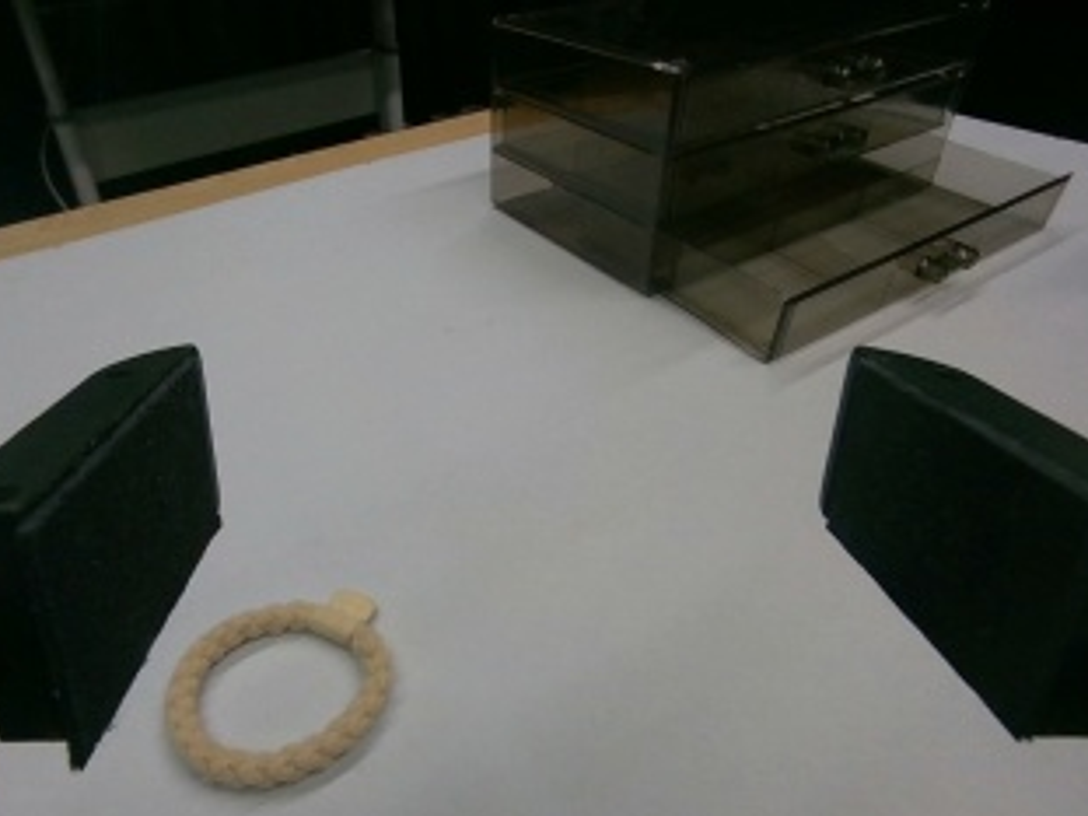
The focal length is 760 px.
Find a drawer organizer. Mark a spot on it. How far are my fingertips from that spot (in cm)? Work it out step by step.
Where the fingertips would meet: at (502, 387), depth ~ 10.8 cm
Drawer organizer: at (729, 159), depth ~ 34.8 cm
Ahead = object depth - fingertip depth = 34.8 - 10.8 = 24.0 cm
Right of the fingertips ~ 11.5 cm
Down from the fingertips ~ -11.5 cm
Total distance = sqrt(ahead**2 + right**2 + down**2) = sqrt(24.0**2 + 11.5**2 + (-11.5)**2) = 29.0 cm
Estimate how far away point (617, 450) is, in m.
0.287
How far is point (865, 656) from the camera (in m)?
0.212
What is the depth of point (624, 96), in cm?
33.3
